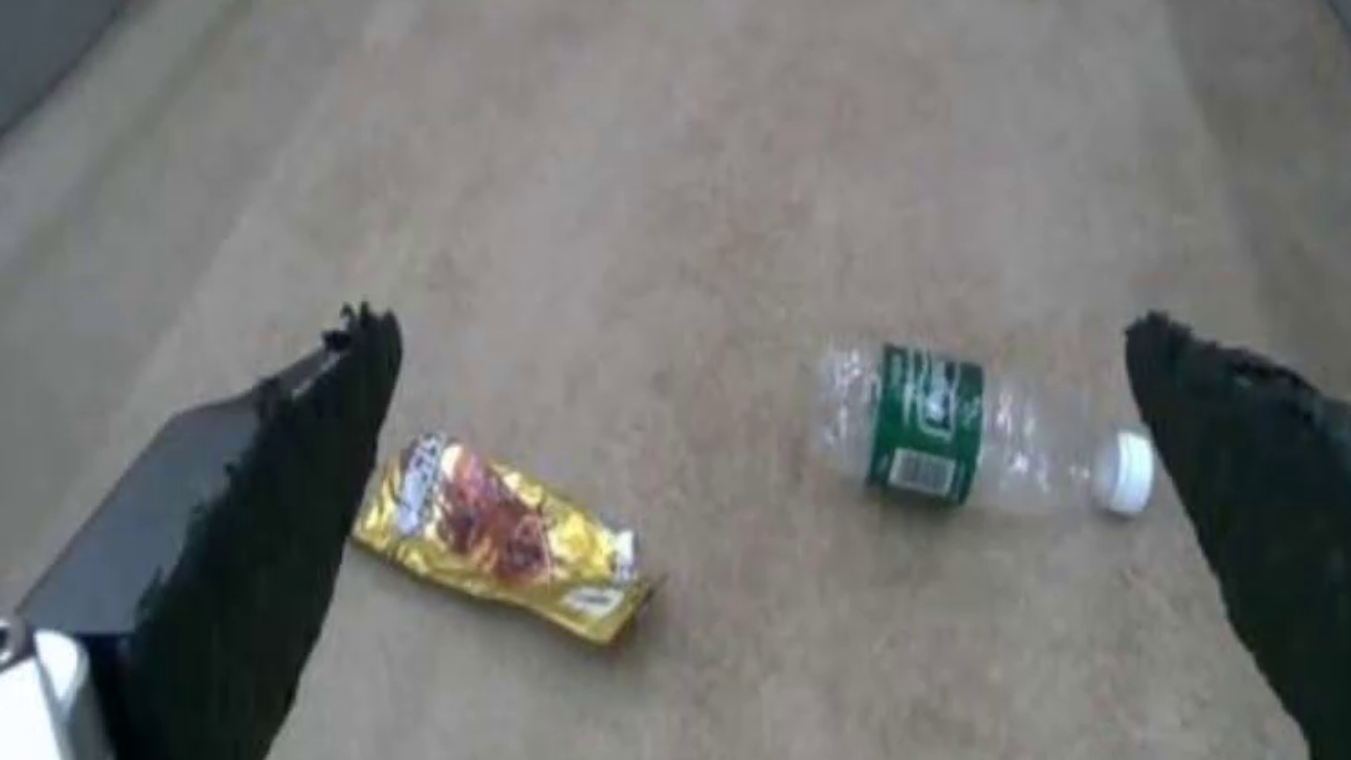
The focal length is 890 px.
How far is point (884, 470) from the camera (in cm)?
46.6
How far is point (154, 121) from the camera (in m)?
0.874
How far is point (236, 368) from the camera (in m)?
0.641
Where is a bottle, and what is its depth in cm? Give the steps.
Location: (911, 421)
Edge pixels: (815, 397), (1152, 479)
Span in the image = √((1152 − 815)² + (479 − 397)²) = 347 px
Actual span ≈ 17.8 cm
Distance from the camera = focal length × actual span / span in the image = 890 × 17.8 / 347 = 45.7 cm
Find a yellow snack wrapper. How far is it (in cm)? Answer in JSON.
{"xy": [455, 516], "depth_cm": 52.7}
